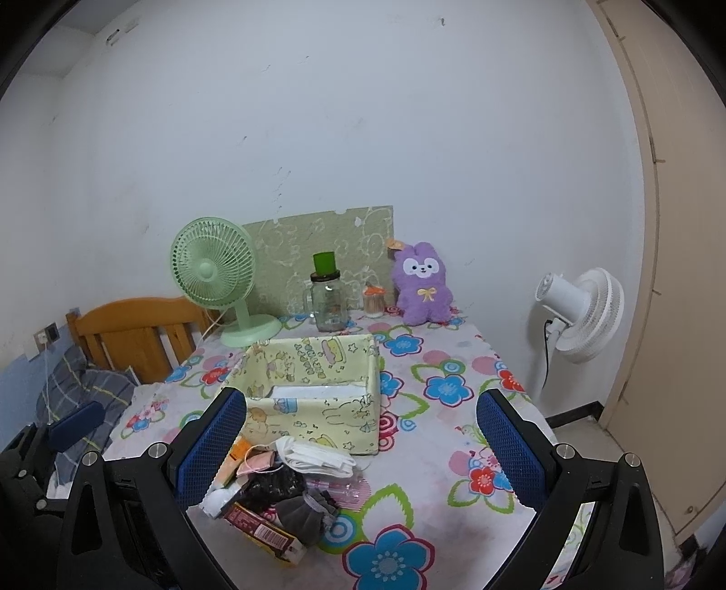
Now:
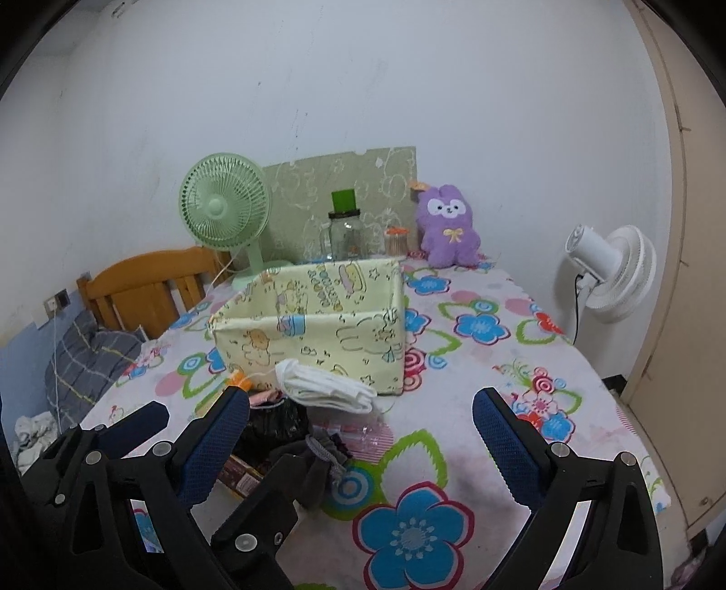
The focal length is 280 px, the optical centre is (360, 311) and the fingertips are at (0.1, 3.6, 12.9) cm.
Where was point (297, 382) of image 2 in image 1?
[294, 456]
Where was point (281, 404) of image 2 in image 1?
[281, 468]
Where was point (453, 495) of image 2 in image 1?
[418, 534]
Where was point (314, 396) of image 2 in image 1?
[308, 466]
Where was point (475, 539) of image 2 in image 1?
[435, 566]
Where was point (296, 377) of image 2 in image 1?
[293, 452]
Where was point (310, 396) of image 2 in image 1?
[305, 466]
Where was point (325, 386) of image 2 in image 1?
[317, 459]
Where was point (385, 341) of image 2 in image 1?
[362, 418]
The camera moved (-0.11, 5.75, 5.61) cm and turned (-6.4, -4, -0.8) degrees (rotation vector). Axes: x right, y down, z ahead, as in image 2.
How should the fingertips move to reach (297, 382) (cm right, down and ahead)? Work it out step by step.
Same point in image 1: (294, 456)
Lens distortion: too large to triangulate
Depth ≈ 19.2 cm
Right of the camera ≈ -4.5 cm
Down from the camera ≈ 5.1 cm
Offset = (right, down, depth) - fingertips = (-4.5, 5.1, 19.2) - (0.1, 3.6, 12.9) = (-4.6, 1.5, 6.3) cm
Between the fingers? no
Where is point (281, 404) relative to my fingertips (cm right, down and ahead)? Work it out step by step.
Same point in image 1: (281, 468)
Lens distortion: too large to triangulate
Depth ≈ 22.2 cm
Right of the camera ≈ -6.7 cm
Down from the camera ≈ 7.9 cm
Offset = (right, down, depth) - fingertips = (-6.7, 7.9, 22.2) - (0.1, 3.6, 12.9) = (-6.8, 4.3, 9.3) cm
Between the fingers? no
